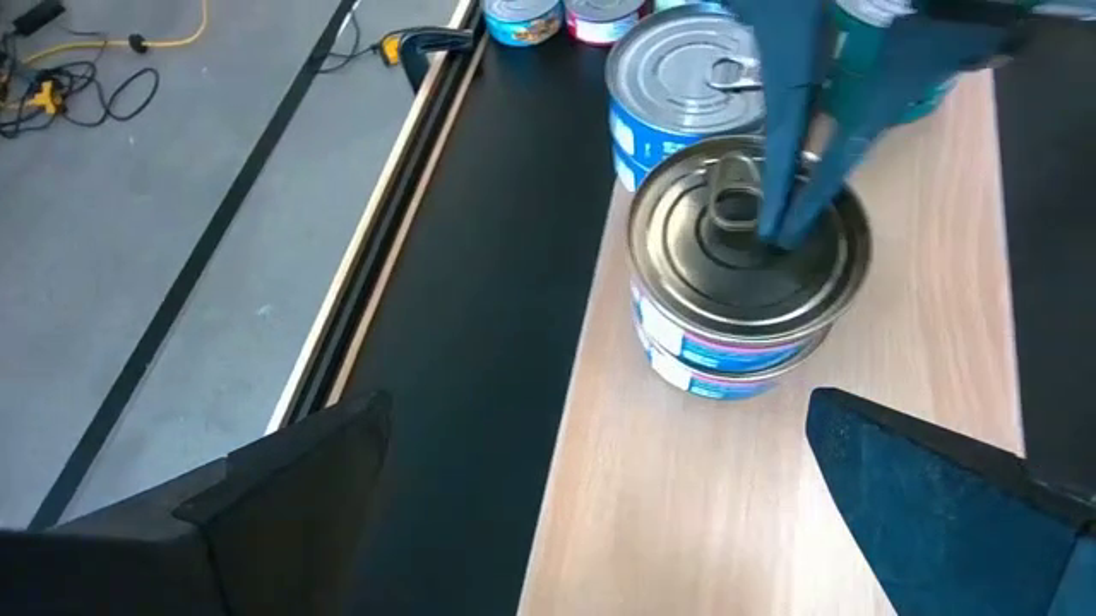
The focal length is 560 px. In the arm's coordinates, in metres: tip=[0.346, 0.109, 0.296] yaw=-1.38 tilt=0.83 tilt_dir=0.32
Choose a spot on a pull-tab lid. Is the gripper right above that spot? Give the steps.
Pull-tab lid: pixel (750, 291)
Where the gripper would land: (627, 511)
Error right in the picture ≈ 0.048 m
Error up in the picture ≈ 0.061 m
Picture right, in the arm's axes = (cos(yaw), sin(yaw)) = (cos(-1.38), sin(-1.38)) = (0.190, -0.982)
Picture up, in the arm's axes = (-sin(yaw), cos(yaw)) = (0.982, 0.190)
Move = error right × picture right + error up × picture up = 0.048 × (0.190, -0.982) + 0.061 × (0.982, 0.190) = (0.069, -0.036) m
New position = tip + move = (0.346, 0.109) + (0.069, -0.036) = (0.415, 0.073) m
Distance to move = √(0.069² + (-0.036)²) = 0.078 m
Lined up (within 0.02 m)? 0.078 ≥ 0.02, so no
